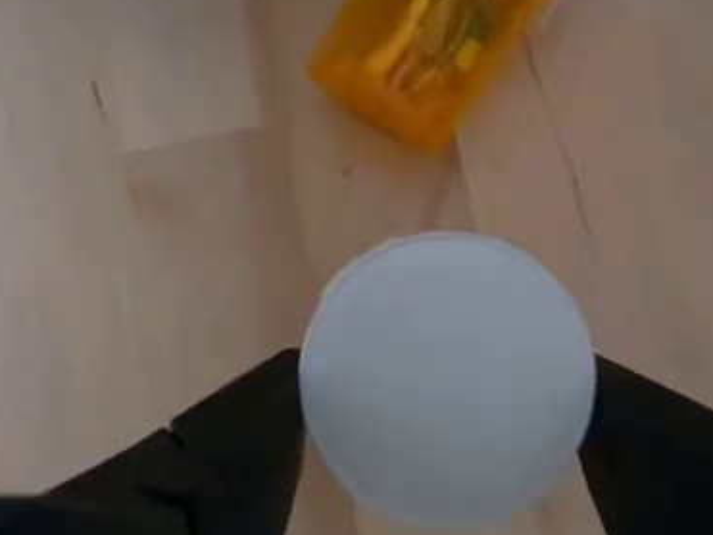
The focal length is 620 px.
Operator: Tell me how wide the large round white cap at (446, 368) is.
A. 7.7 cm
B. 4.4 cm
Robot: B
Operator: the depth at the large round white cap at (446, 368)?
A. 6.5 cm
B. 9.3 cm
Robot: B
